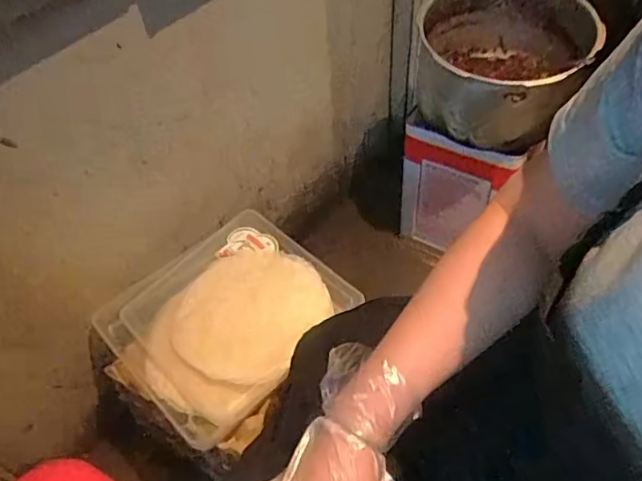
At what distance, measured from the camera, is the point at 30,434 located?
921mm

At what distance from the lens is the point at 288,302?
91.0cm

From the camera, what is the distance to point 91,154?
0.798 meters

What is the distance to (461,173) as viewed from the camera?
1115 mm

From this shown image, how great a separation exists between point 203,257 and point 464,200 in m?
0.543

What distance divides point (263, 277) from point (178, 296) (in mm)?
144

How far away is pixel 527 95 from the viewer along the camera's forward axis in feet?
2.909

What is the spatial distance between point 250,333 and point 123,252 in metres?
0.258

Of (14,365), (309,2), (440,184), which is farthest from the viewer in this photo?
(440,184)

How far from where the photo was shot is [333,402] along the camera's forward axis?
42.2 centimetres

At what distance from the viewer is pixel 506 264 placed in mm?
408

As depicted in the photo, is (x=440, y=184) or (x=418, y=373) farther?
(x=440, y=184)

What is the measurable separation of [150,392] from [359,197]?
754 millimetres

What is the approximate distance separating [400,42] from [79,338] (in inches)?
35.27

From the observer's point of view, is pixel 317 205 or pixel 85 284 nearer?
pixel 85 284

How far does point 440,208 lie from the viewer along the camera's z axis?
120.8cm

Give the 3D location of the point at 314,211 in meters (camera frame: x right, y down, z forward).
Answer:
(-0.016, -0.069, 1.352)

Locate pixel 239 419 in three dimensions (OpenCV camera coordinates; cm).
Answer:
(-11.5, 25.4, 80.8)

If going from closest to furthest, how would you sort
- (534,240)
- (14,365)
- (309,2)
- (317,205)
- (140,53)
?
(534,240)
(140,53)
(14,365)
(309,2)
(317,205)

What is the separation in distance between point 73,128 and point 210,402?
0.431 meters

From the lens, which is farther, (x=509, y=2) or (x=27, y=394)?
(x=509, y=2)

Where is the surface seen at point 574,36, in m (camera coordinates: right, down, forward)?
(0.463, -0.374, 1.043)

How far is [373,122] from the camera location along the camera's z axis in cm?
139.4
